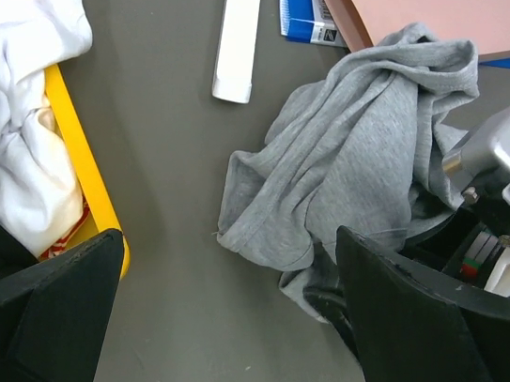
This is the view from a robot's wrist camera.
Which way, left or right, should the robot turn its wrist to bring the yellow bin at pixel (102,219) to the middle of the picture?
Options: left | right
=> left
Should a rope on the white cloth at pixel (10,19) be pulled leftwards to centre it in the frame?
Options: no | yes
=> no
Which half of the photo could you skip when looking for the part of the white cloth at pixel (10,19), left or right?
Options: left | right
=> right
